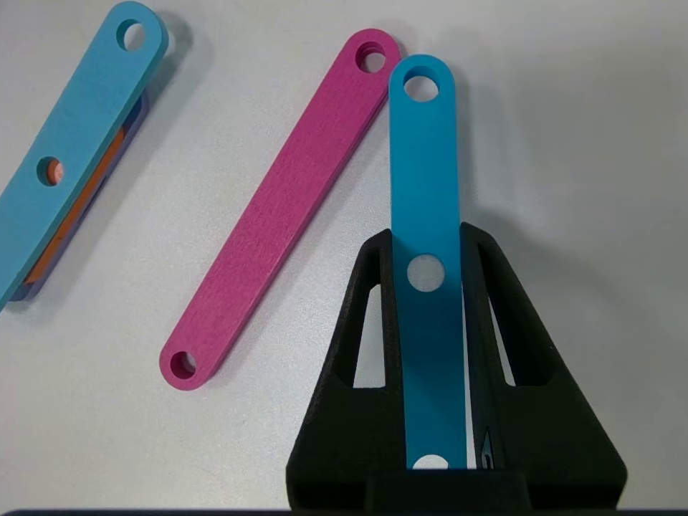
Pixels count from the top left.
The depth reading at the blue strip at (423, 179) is 126mm.
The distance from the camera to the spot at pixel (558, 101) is 133mm.
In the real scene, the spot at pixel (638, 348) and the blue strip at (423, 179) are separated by 81mm, point to point.
